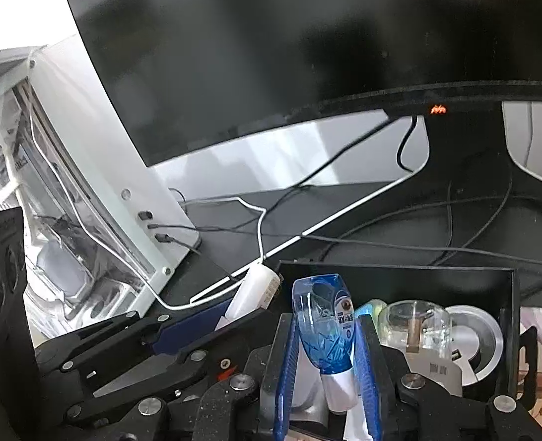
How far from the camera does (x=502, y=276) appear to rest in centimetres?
14.3

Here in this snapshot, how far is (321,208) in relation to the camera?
1.385 feet

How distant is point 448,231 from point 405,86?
0.195 m

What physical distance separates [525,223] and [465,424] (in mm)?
281

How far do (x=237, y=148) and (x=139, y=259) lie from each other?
409 mm

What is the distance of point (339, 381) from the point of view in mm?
111

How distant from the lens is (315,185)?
0.519 m

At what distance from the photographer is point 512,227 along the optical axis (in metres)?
0.237

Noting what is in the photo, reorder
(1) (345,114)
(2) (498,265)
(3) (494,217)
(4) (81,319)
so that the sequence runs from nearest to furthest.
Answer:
(1) (345,114) < (2) (498,265) < (3) (494,217) < (4) (81,319)

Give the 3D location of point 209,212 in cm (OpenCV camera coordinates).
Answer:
(-12.1, -1.8, 58.9)

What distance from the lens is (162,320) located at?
0.156 m

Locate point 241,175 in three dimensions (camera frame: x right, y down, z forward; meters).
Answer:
(-0.078, -0.119, 0.798)

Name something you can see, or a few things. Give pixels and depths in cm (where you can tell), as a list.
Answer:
- black box (512,303): 12.3 cm
- blue-topped bottle (323,328): 11.2 cm
- glass jar (420,323)

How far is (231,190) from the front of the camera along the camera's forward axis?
34.00 inches

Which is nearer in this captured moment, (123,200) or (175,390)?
(175,390)

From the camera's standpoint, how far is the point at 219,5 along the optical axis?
0.163 meters

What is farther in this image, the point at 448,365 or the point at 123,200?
the point at 123,200

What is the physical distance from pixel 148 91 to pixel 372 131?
22.3 cm
